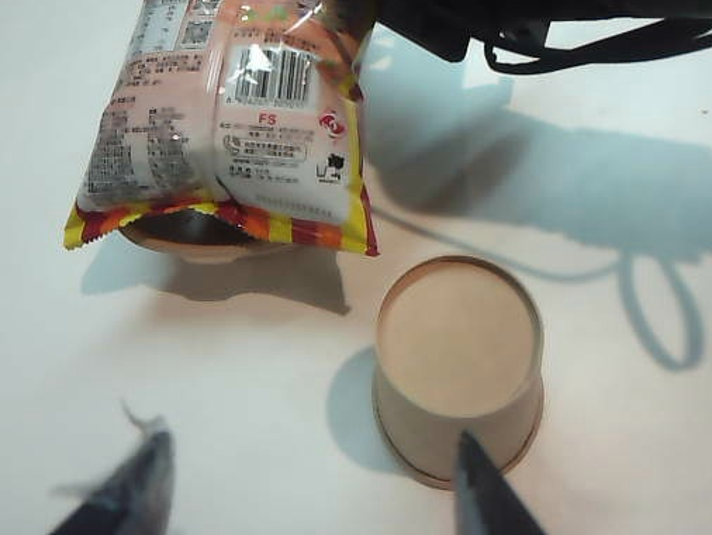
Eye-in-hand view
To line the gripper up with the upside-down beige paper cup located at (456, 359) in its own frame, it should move 1.4 inches right and 2.4 inches down.
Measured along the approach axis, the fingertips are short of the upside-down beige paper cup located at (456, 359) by 3.4 inches.
